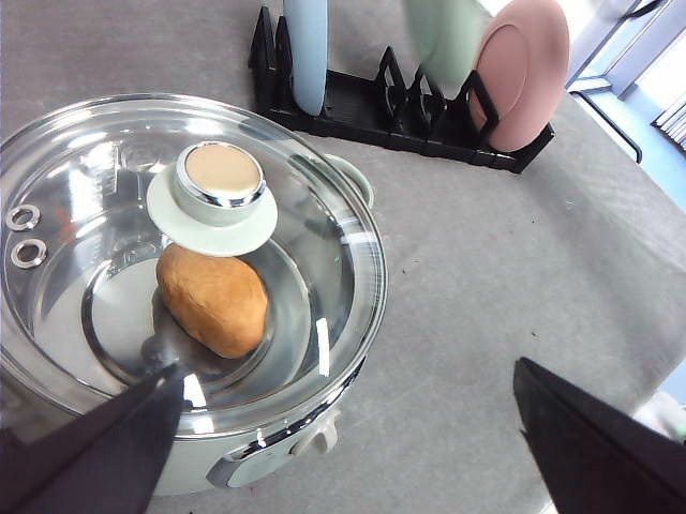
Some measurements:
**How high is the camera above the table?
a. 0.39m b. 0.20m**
a

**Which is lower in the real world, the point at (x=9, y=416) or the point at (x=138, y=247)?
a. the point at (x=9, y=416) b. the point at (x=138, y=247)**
b

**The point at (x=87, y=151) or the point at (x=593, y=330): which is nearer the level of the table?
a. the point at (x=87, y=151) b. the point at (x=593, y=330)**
b

